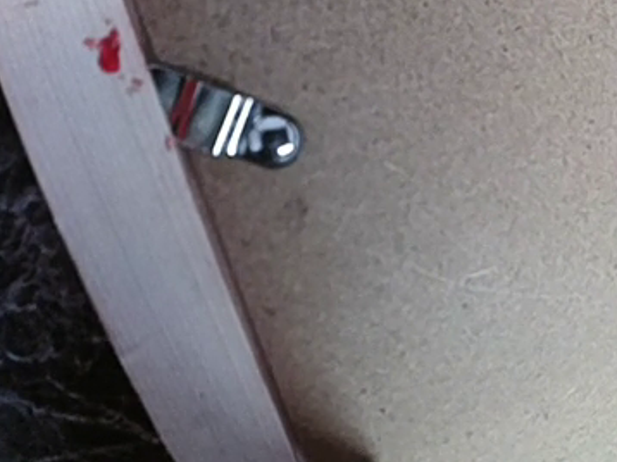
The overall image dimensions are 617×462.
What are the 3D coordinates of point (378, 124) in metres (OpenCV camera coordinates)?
(0.010, -0.015, 0.084)

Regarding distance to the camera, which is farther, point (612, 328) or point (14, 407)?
point (612, 328)

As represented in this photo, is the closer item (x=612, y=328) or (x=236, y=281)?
(x=236, y=281)

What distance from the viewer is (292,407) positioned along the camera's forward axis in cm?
9.7

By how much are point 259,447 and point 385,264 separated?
3.4 cm

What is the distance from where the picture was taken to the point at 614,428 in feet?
0.391

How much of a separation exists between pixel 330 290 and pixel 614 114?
0.192 ft

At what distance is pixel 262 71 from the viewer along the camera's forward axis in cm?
7.8

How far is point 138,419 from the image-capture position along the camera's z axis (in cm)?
9.2

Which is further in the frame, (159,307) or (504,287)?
(504,287)

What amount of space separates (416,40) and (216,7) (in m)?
0.029

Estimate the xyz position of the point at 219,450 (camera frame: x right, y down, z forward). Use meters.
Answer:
(-0.013, 0.034, 0.086)

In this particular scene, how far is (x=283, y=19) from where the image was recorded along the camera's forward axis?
0.252 ft

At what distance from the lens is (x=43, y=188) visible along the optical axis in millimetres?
69

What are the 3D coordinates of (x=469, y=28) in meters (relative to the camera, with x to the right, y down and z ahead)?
(0.025, -0.030, 0.083)

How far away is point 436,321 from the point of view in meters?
0.096

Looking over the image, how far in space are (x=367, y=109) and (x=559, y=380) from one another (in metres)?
0.068

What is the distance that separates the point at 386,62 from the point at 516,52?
0.073ft

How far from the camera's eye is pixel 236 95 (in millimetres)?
77

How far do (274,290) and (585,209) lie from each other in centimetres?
5.6

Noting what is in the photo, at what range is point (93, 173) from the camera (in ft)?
0.231
